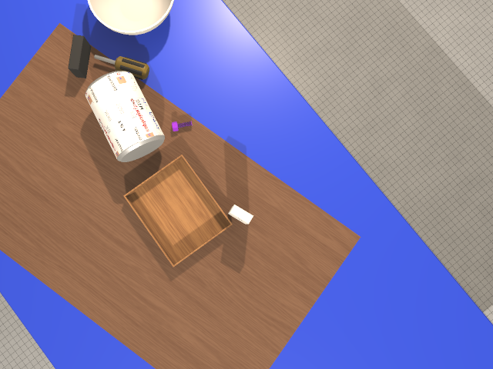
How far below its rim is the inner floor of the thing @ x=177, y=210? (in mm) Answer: 18 mm
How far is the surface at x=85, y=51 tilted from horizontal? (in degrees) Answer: 89°
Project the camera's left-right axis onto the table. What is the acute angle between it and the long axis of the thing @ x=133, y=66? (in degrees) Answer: 17°
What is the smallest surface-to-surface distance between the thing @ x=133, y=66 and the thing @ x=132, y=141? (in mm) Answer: 9 mm
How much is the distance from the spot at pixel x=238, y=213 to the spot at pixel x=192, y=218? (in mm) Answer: 91 mm
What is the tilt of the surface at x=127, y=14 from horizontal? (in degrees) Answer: 1°
